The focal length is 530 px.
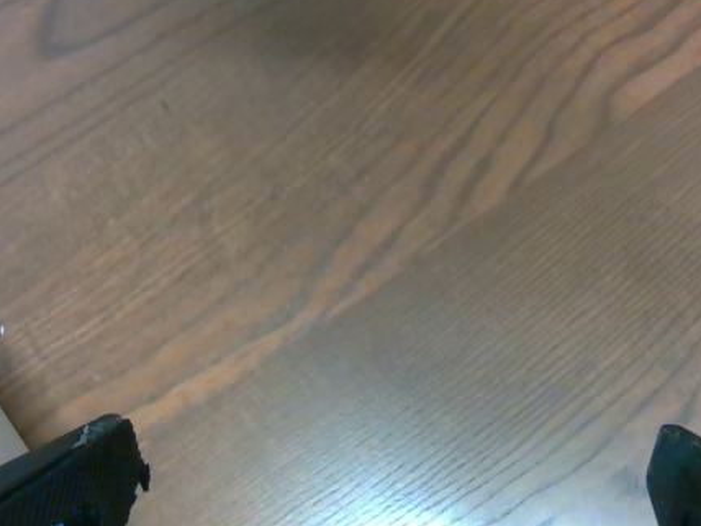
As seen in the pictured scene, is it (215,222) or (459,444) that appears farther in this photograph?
(215,222)

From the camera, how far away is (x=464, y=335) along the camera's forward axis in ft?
1.093

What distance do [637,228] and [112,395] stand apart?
35.6 centimetres

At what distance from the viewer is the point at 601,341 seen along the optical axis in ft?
1.062

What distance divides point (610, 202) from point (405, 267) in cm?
13.6

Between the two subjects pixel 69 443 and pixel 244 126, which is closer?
pixel 69 443

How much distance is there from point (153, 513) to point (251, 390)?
104 millimetres

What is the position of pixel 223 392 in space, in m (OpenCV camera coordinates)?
(-0.081, 0.084, 0.349)

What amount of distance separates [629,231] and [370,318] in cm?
17.3

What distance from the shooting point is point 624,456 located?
0.320 m

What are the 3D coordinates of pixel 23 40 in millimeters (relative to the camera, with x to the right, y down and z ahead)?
(-219, -150, 372)

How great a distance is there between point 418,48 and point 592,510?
315 mm

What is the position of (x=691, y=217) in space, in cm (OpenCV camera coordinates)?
(21.6, -2.9, 32.0)

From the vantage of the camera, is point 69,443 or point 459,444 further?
point 459,444

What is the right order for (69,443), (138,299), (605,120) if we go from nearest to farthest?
(69,443) < (605,120) < (138,299)

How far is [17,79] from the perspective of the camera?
37.2 cm

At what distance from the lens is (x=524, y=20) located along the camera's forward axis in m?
0.335

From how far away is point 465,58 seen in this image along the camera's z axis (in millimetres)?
339

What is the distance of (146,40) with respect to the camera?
0.363 m

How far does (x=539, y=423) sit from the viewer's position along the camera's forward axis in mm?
326

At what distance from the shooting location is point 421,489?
13.12 inches

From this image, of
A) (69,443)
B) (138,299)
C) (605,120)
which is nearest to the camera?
(69,443)

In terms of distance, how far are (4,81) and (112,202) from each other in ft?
0.369
